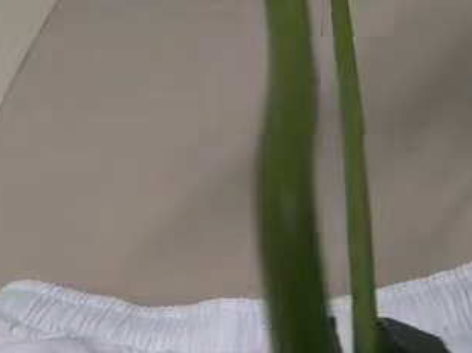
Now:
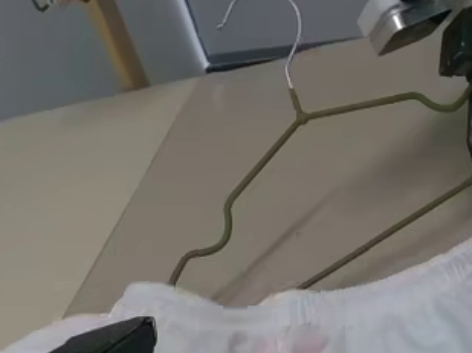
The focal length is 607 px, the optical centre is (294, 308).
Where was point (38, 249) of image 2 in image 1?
out of view
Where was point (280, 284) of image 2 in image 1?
[215, 277]
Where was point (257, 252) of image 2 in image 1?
[181, 221]
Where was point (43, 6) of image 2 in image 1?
out of view
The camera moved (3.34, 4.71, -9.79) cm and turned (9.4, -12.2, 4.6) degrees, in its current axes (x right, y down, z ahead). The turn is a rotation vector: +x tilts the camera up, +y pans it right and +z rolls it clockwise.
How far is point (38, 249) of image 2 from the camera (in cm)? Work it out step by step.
In image 1: out of view, so can't triangulate
Estimated depth ≈ 49.8 cm
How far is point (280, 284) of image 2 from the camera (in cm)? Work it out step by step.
In image 1: (215, 277)
Lens distortion: small
Corrected for the turn = (215, 277) rotated by (-9.4, 12.2, -4.6) degrees = (347, 378)
Disparity in y = 378 − 284 = 94 px
Pixels from centre = 378 − 308 = 70 px
Depth = (focal length × move down − pixels from centre × move ahead) / disparity = (607 × 4.71 − 70 × (-9.79)) / 94 = (2858.97 − (-685.3)) / 94 = 3544.27 / 94 = 37.7 cm
